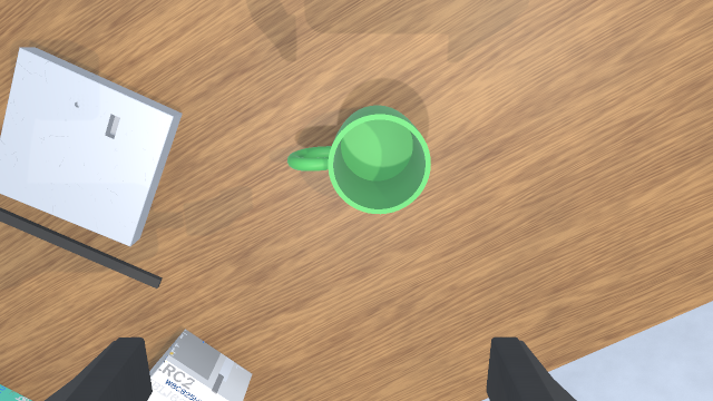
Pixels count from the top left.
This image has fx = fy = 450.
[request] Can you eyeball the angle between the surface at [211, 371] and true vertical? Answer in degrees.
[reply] approx. 0 deg
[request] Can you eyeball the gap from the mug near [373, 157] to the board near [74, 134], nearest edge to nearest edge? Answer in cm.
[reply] approx. 10 cm
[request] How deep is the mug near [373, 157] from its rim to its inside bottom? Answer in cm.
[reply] approx. 7 cm
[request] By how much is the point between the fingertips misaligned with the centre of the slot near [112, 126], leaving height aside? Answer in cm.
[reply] approx. 20 cm
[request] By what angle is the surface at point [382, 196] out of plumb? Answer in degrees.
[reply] approx. 1 deg
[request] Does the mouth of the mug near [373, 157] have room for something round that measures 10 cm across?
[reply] nope
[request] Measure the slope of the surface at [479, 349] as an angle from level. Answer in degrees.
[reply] approx. 0 deg
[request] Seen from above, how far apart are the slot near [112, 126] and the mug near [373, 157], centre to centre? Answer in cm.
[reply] approx. 22 cm
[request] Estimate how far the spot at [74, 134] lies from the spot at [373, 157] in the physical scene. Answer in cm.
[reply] approx. 25 cm
